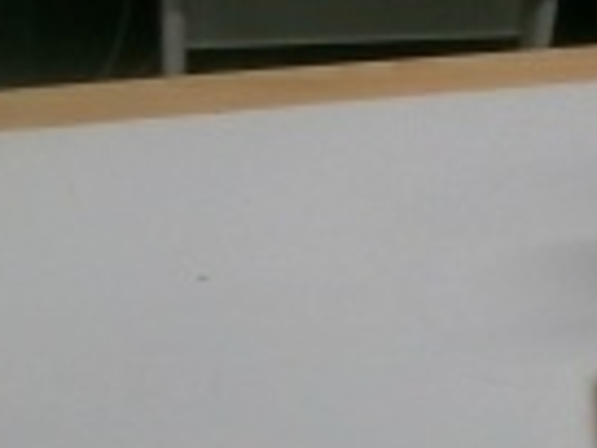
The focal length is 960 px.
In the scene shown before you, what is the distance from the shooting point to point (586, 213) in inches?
15.09

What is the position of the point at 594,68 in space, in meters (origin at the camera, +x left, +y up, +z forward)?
(-0.178, 0.093, 0.574)

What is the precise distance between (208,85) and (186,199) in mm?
168

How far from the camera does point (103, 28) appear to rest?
1.78 metres

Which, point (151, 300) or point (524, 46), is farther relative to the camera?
point (524, 46)

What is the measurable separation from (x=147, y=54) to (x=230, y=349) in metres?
1.57

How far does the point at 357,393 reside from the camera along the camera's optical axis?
0.28 metres

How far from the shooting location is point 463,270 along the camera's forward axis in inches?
13.50

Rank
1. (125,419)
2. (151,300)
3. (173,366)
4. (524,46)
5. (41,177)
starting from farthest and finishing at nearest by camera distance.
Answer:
1. (524,46)
2. (41,177)
3. (151,300)
4. (173,366)
5. (125,419)

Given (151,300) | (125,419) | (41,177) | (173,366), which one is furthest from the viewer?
(41,177)

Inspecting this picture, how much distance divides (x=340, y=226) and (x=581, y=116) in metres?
0.17

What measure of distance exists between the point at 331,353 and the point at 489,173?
5.85 inches

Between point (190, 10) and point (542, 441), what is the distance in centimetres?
158.8

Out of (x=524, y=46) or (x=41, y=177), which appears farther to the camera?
(x=524, y=46)

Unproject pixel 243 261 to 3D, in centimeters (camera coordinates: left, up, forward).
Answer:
(2.0, -1.4, 34.2)

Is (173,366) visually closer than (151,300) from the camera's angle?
Yes

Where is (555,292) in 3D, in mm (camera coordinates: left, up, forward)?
(-90, -24, 332)

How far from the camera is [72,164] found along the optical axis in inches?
15.72

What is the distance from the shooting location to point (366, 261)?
346 millimetres

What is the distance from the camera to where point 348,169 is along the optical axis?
408 mm

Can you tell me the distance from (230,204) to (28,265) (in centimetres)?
8.5

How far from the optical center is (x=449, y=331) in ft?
1.02

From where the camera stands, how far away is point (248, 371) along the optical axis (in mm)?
287
